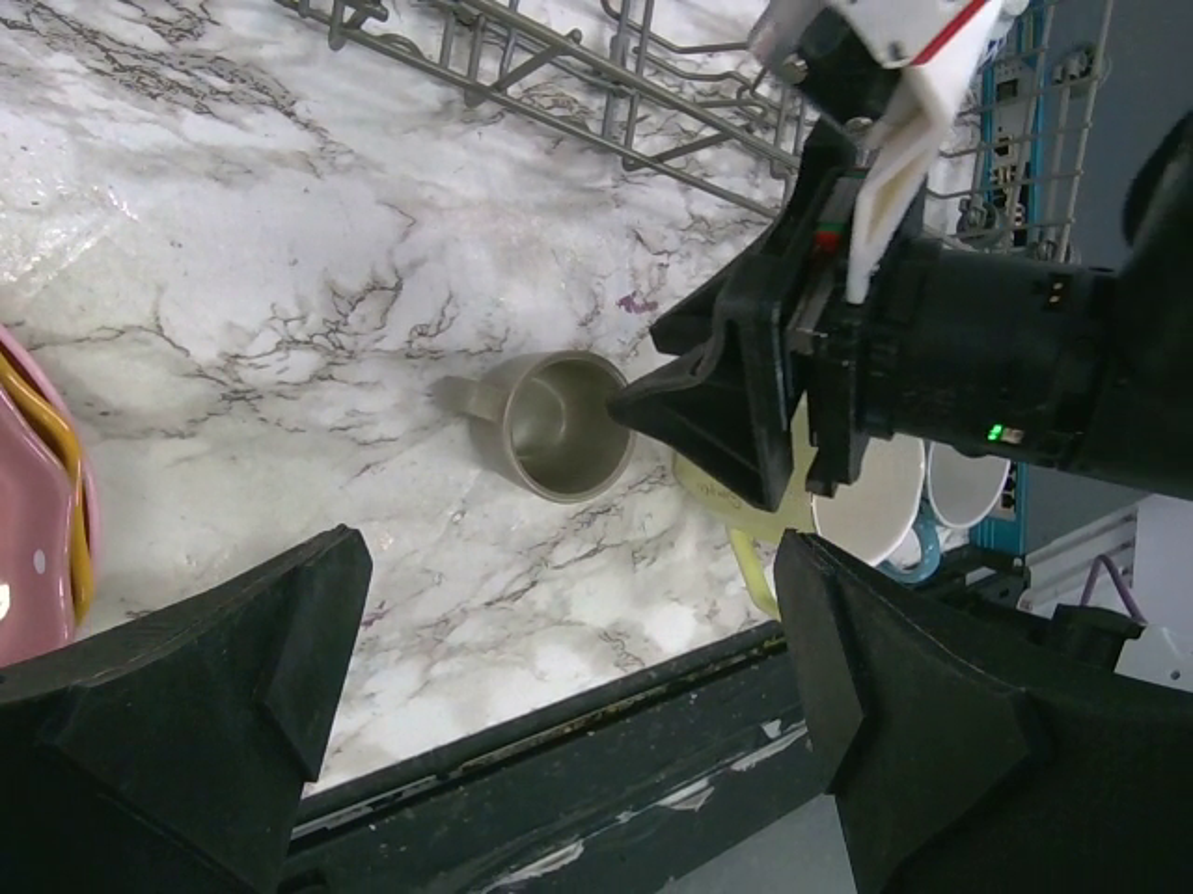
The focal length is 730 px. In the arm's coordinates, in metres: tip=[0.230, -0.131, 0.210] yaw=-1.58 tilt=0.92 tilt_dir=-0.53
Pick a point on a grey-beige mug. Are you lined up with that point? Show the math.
Grey-beige mug: at (545, 433)
Where the gripper would land if it went straight down: (331, 457)
Gap right in the image ≈ 0.100 m
Gap up in the image ≈ 0.006 m
Image right, in the arm's axes = (cos(yaw), sin(yaw)) = (cos(-1.58), sin(-1.58)) = (-0.009, -1.000)
Image up, in the arm's axes = (-sin(yaw), cos(yaw)) = (1.000, -0.009)
Move = gap right · image right + gap up · image up = 0.100 · (-0.009, -1.000) + 0.006 · (1.000, -0.009) = (0.005, -0.100) m
New position = tip + move = (0.230, -0.131) + (0.005, -0.100) = (0.235, -0.231) m
Length of the move = √(0.005² + (-0.100)²) = 0.100 m
Lined up (within 0.02 m)? 0.100 ≥ 0.02, so no
